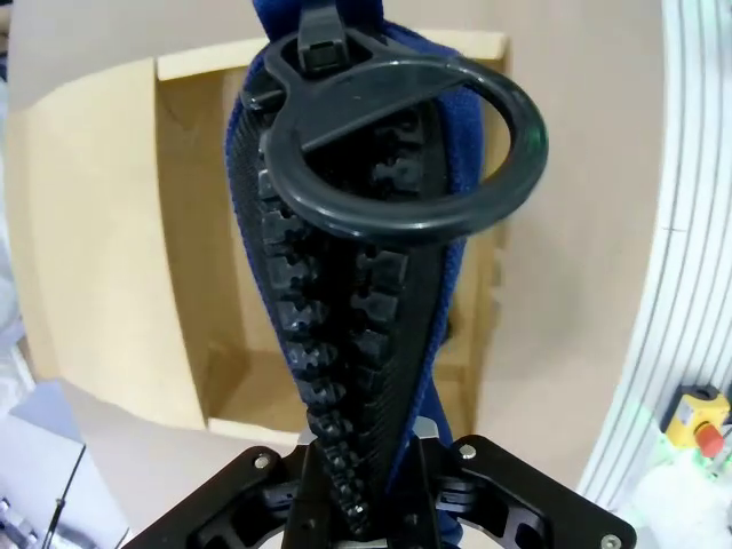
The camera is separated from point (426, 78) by 7cm.
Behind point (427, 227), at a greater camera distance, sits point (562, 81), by 17cm.
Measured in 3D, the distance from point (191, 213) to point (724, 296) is 59cm.
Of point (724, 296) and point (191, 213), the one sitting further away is point (724, 296).
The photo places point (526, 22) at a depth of 22cm.
